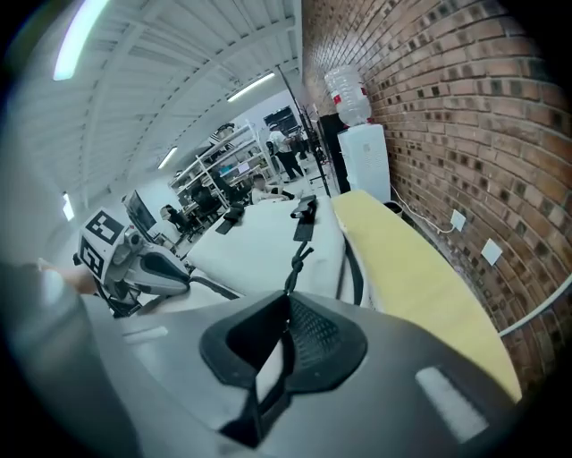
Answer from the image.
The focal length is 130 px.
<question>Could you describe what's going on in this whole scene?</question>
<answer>A wide-angle view looks across a workshop-like room with a brick wall on the right and a white ceiling lit by long lights. In front are a grey gripper, a white surface and a yellow strip, with another robotic device marked with black-and-white squares on the left. A water dispenser stands by the wall, and people and shelves are visible in the background.</answer>
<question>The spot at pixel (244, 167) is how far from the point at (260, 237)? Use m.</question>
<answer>About 3.79 m, straight-line.</answer>
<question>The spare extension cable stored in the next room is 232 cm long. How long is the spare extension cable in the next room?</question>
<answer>The spare extension cable is 232 cm long.</answer>
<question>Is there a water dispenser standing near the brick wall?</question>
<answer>Yes, a white water dispenser with a large bottle on top stands by the wall.</answer>
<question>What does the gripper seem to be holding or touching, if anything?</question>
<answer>A dark knotted cord.</answer>
